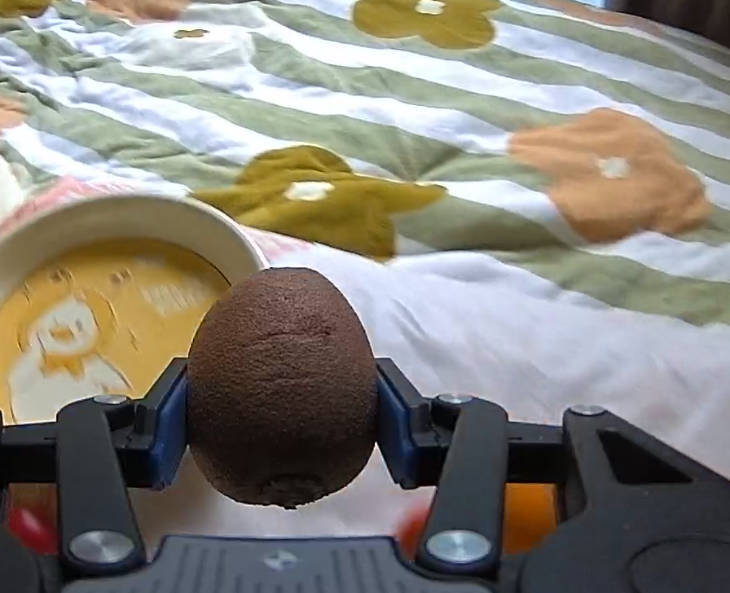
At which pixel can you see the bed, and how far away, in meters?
(514, 118), 0.833 meters

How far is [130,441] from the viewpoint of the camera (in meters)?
0.095

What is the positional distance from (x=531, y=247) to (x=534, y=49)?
0.455m

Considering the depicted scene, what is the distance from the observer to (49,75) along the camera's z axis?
0.889 meters

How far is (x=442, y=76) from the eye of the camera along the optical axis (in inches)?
34.77

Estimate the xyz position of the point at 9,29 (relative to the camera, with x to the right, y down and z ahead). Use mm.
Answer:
(-658, -493, 914)

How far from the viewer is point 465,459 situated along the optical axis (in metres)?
0.083

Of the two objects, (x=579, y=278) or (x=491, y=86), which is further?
(x=491, y=86)

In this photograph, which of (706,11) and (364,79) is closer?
(364,79)

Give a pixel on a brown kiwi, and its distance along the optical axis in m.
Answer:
[283, 387], 0.117 m

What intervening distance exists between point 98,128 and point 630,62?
0.893 metres

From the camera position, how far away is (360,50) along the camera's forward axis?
93.0cm

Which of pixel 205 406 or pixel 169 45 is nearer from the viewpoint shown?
pixel 205 406

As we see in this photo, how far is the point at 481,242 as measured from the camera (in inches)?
26.25

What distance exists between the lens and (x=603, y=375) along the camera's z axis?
0.340 meters

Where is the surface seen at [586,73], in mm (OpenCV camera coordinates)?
(377, -354, 913)

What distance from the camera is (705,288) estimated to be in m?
0.642

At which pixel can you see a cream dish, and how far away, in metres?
[98,223], 0.372 metres

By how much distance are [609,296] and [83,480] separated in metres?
0.652

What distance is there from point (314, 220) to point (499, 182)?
0.784 feet

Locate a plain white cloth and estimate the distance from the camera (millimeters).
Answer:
[595,362], 346 millimeters
